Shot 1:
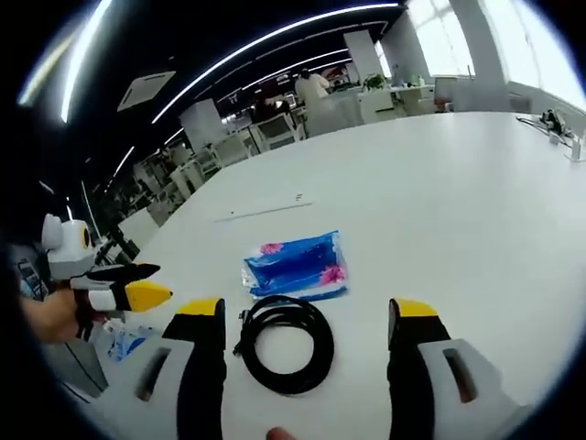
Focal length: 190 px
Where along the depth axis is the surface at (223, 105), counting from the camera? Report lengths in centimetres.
306.8 centimetres
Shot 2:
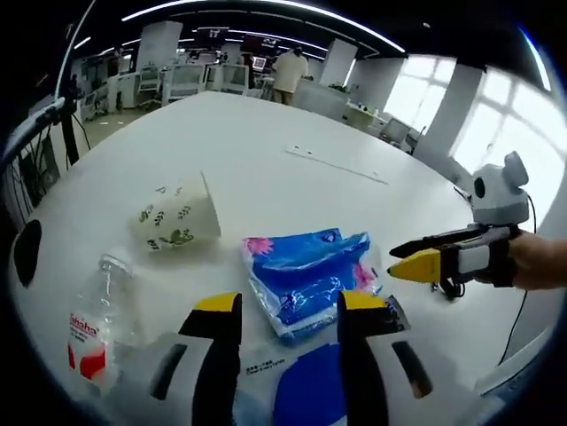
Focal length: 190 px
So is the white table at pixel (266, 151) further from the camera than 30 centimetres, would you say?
yep
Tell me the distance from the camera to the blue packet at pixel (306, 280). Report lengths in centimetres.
15.1 centimetres
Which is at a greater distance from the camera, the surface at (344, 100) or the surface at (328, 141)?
the surface at (344, 100)
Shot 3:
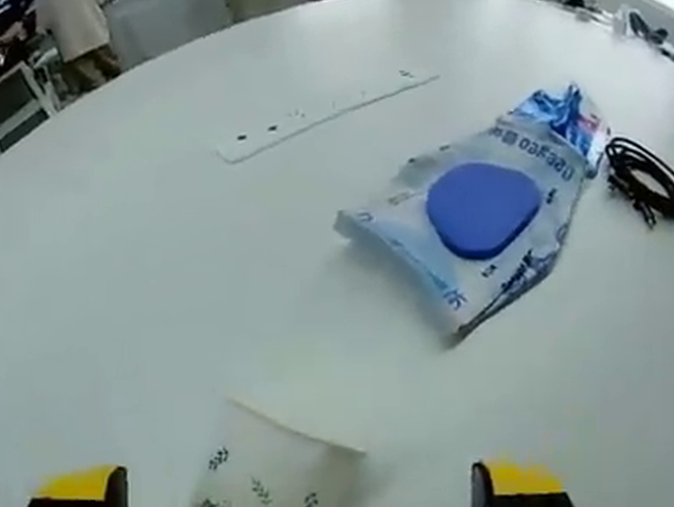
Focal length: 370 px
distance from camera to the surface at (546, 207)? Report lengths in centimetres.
25.7 centimetres
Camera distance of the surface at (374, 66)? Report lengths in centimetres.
46.6 centimetres
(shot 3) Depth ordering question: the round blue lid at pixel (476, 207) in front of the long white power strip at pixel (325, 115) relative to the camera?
yep
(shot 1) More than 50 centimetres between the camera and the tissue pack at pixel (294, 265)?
nope
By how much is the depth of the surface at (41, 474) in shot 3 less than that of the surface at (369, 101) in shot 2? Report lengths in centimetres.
406.5 centimetres
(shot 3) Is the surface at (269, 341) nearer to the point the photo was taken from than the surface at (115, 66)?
yep
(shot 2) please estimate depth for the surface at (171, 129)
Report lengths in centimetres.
34.6 centimetres
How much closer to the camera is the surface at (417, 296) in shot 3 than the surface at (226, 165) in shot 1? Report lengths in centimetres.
242.9 centimetres
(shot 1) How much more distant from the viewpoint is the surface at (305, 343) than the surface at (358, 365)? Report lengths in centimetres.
3.8 centimetres
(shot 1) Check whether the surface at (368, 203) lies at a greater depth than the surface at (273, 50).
nope
